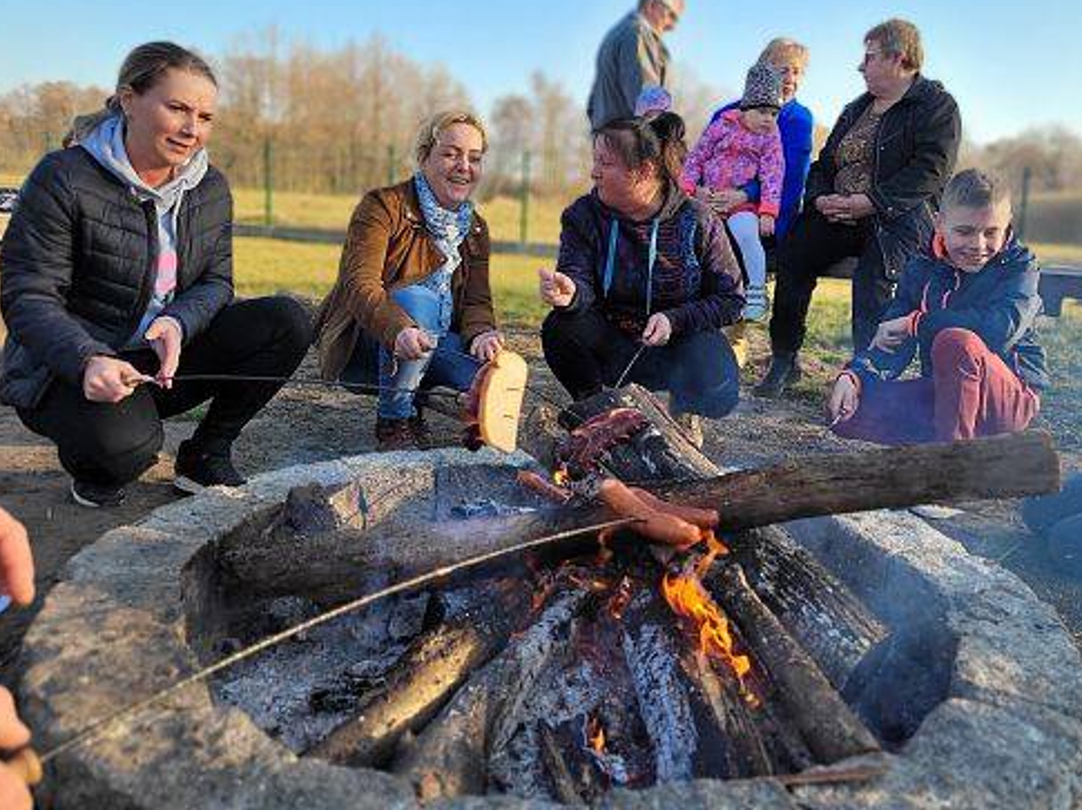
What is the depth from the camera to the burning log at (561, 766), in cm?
180.9
